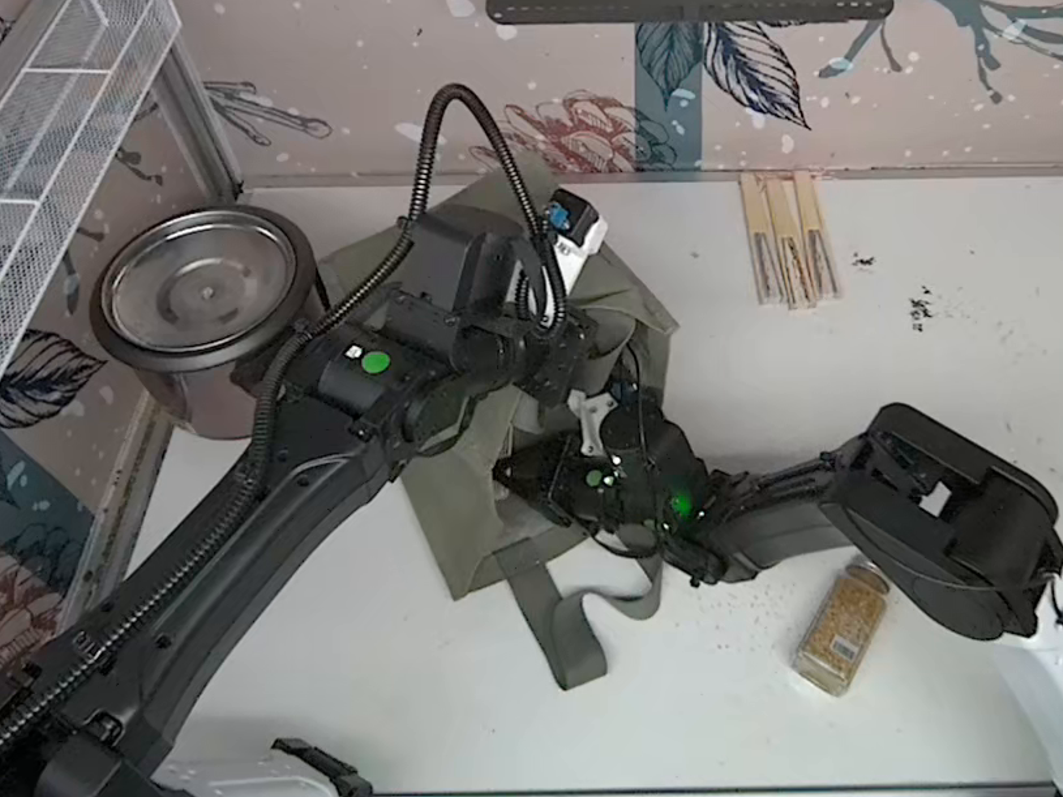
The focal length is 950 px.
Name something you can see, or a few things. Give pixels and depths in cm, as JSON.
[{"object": "white wire mesh basket", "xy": [46, 132], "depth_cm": 84.5}]
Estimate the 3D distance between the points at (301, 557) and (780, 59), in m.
0.849
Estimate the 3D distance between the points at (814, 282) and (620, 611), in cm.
44.5
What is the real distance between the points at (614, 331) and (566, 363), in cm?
8.8
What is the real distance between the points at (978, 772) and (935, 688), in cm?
7.0
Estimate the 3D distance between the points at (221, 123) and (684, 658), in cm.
85.7
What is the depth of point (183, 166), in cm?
119.9
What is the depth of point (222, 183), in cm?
124.6
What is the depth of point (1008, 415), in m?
1.010
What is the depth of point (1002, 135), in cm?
122.5
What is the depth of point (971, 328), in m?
1.084
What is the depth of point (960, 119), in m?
1.222
